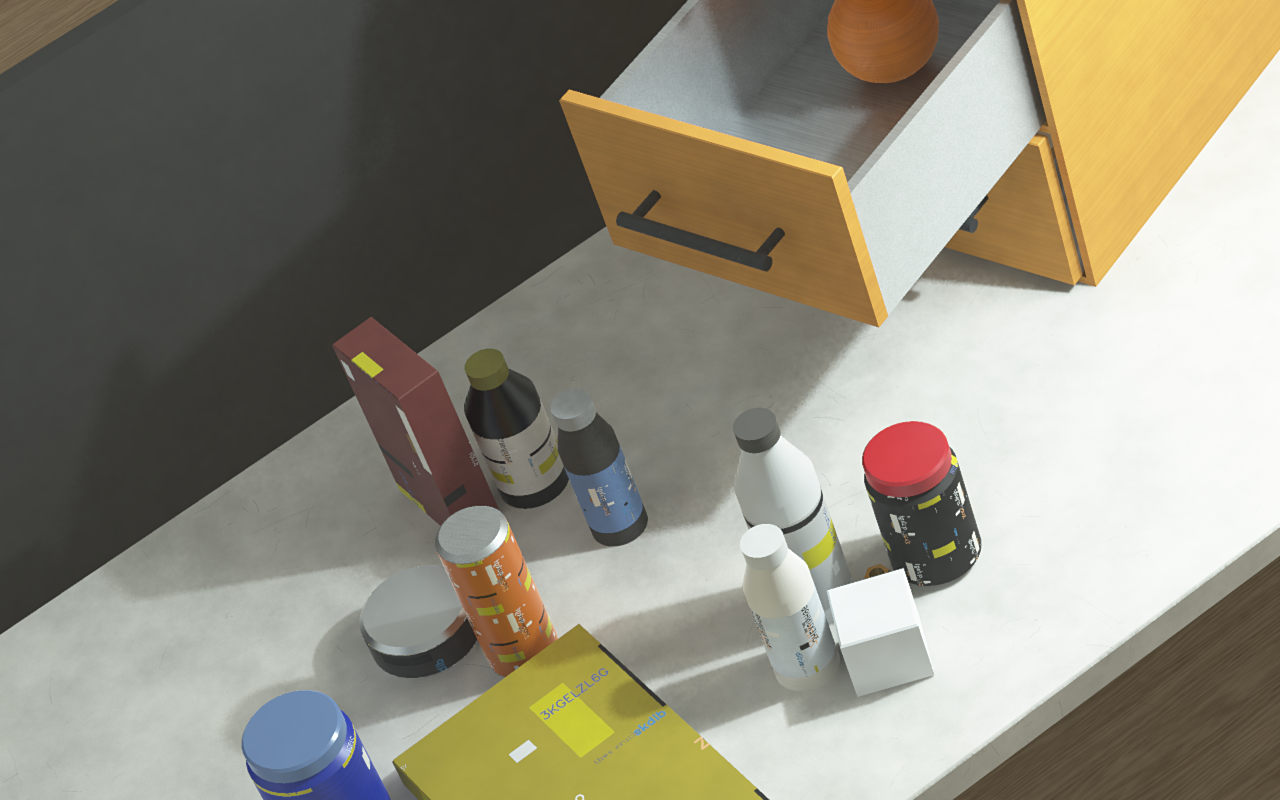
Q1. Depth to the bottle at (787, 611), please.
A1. About 2.38 metres

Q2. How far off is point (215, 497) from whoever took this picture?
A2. About 2.74 metres

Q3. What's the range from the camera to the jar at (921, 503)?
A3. About 2.41 metres

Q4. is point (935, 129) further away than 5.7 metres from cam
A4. No

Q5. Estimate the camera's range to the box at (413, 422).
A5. About 2.54 metres

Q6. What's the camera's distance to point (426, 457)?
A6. About 2.56 metres

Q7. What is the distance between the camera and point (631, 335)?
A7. About 2.74 metres

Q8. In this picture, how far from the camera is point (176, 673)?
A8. About 2.62 metres

